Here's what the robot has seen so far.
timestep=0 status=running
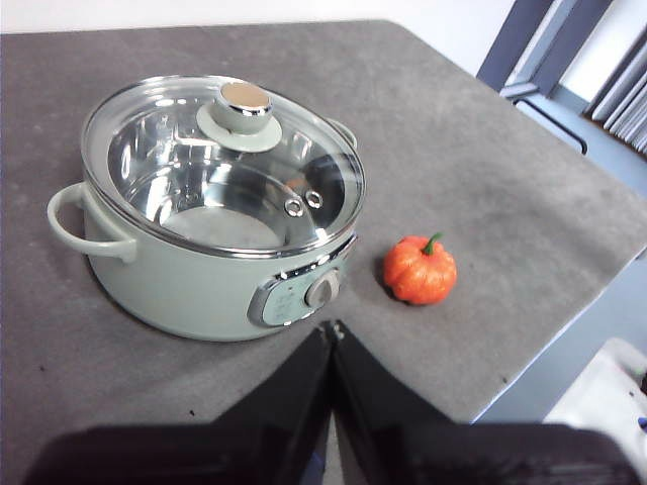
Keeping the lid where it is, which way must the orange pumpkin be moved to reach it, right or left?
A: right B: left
B
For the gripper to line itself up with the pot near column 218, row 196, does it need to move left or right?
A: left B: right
A
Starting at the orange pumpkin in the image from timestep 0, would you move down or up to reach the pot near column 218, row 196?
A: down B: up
B
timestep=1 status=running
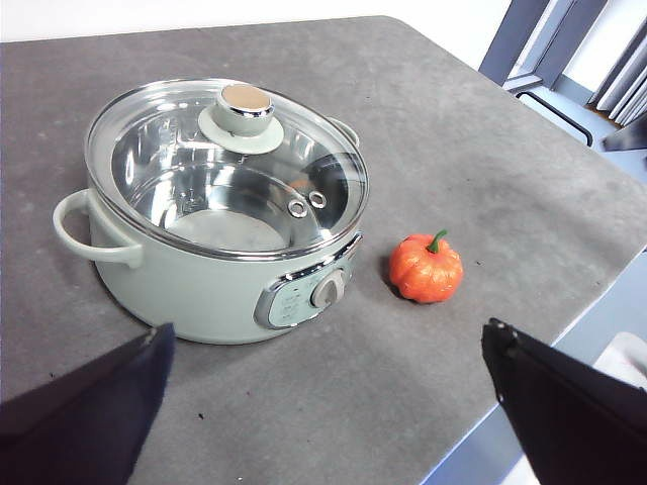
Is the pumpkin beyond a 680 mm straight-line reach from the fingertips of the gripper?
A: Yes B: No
B
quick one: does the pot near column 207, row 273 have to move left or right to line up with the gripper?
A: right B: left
A
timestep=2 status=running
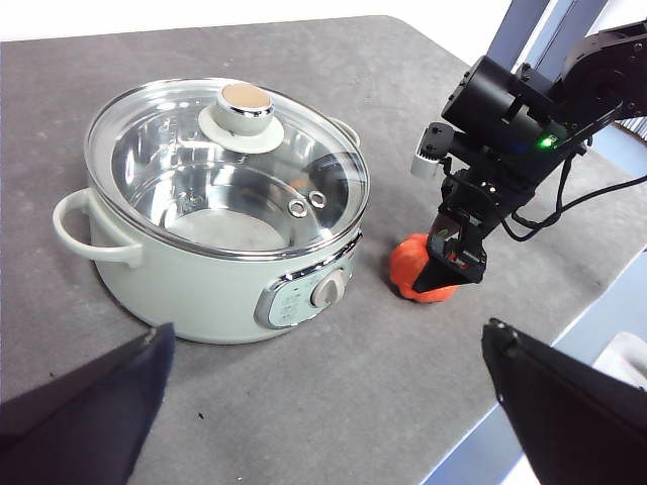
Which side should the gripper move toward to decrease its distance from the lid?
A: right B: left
B
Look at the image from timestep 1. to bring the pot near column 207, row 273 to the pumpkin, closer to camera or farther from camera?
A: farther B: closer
A
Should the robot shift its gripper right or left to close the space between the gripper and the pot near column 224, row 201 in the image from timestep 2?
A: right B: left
B
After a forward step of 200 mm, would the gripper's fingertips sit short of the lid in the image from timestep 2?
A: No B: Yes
B
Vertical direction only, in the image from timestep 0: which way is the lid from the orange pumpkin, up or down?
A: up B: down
A
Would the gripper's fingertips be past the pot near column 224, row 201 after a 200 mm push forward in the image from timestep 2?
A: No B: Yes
A
